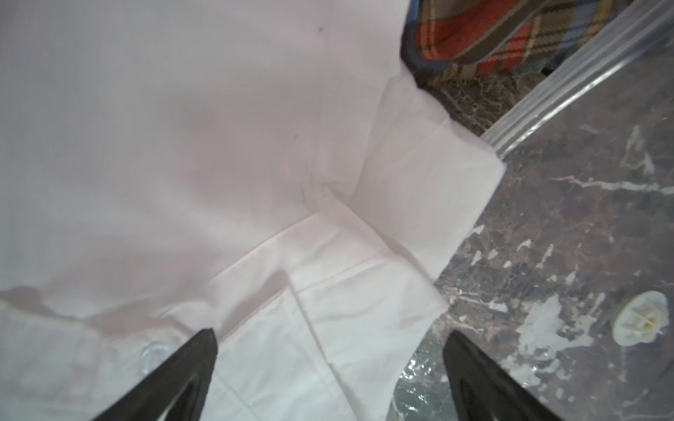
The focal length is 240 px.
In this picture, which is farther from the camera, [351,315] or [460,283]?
[460,283]

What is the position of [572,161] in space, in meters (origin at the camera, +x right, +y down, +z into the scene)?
(0.175, -0.032, 0.170)

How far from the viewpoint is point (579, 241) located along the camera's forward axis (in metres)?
0.19

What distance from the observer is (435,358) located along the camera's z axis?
0.646ft

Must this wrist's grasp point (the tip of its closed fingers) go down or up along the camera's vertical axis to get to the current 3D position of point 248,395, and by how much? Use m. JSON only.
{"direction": "down", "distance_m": 0.055}

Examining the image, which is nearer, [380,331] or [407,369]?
[380,331]

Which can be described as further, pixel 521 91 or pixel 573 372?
pixel 573 372

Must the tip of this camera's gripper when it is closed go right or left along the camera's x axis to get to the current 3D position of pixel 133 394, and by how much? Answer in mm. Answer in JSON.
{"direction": "left", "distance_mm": 51}

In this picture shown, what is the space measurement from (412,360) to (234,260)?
161 mm

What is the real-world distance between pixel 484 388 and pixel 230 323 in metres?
0.12

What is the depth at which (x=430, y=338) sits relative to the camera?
190 mm

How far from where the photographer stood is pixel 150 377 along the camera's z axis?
0.217 feet

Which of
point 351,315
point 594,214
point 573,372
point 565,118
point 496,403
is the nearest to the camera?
point 496,403

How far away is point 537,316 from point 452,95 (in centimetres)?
19.9

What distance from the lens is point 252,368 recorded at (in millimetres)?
139

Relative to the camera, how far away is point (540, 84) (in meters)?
0.15

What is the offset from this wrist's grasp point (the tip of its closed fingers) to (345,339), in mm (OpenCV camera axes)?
(9, 22, 45)

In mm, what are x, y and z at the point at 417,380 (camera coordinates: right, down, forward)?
(74, 136, 200)

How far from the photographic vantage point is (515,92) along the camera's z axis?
147 mm

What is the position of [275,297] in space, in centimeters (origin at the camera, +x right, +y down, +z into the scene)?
(-3.1, 4.6, 13.2)

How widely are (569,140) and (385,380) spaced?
201 mm

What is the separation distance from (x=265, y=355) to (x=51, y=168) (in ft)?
0.46

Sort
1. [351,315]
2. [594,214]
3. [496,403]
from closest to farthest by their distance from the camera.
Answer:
1. [496,403]
2. [351,315]
3. [594,214]

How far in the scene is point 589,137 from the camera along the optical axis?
0.547 ft

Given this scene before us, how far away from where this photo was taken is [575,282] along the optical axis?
0.670 feet

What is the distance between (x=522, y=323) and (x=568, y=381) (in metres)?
0.11

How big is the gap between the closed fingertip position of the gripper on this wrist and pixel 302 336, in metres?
0.05
